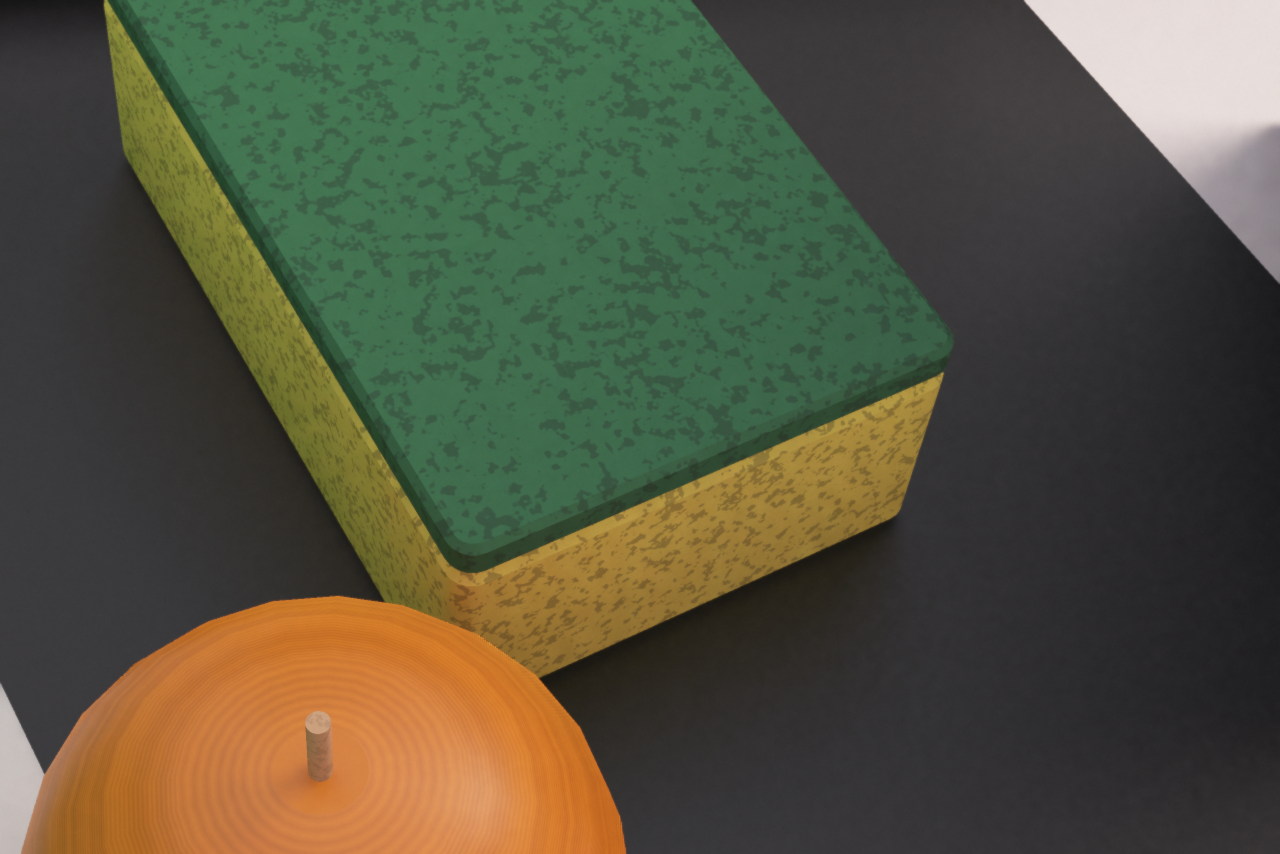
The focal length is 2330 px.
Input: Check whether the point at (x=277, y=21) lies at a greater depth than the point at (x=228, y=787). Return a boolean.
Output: true
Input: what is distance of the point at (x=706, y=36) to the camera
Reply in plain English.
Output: From where the picture was taken, the point at (x=706, y=36) is about 331 millimeters away.
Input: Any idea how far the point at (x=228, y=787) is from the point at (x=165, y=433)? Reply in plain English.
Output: The direct distance between the point at (x=228, y=787) and the point at (x=165, y=433) works out to 108 millimeters.
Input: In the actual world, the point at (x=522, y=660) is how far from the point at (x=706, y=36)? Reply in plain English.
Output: The distance separating the point at (x=522, y=660) and the point at (x=706, y=36) is roughly 93 millimeters.
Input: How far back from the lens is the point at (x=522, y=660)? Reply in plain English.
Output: Relative to the camera, the point at (x=522, y=660) sits at a depth of 306 millimeters.
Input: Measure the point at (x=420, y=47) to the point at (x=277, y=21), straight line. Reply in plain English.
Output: Measured in 3D, the distance from the point at (x=420, y=47) to the point at (x=277, y=21) is 20 millimeters.
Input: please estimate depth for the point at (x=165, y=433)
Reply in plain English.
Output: The estimated depth of the point at (x=165, y=433) from the camera is 333 millimeters.
